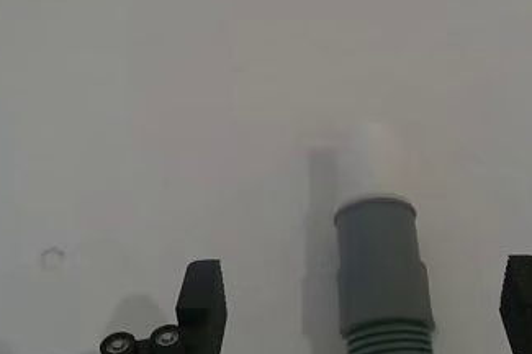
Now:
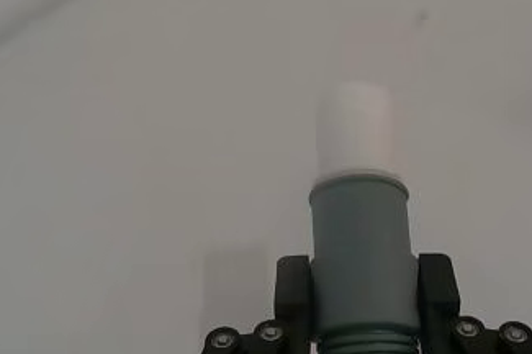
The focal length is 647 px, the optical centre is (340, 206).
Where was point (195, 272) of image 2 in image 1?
[248, 79]
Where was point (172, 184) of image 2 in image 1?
out of view
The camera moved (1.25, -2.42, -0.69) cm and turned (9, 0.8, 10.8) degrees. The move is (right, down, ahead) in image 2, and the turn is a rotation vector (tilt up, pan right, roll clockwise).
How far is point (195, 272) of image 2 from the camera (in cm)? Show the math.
Match in image 1: (248, 79)
Lens distortion: small
Corrected for the turn = (248, 79) rotated by (-9, -0.8, -10.8) degrees = (228, 201)
Disparity in y = 201 - 272 = -71 px
Pixels from centre = 201 - 206 = -5 px
Depth = (focal length * move down - pixels from centre * move ahead) / disparity = (647 * (-2.42) - (-5) * (-0.69)) / (-71) = (-1565.74 - 3.45) / (-71) = -1569.19 / (-71) = 22.1 cm
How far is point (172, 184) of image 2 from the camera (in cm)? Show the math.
Match in image 1: out of view, so can't triangulate
Depth: about 23.9 cm
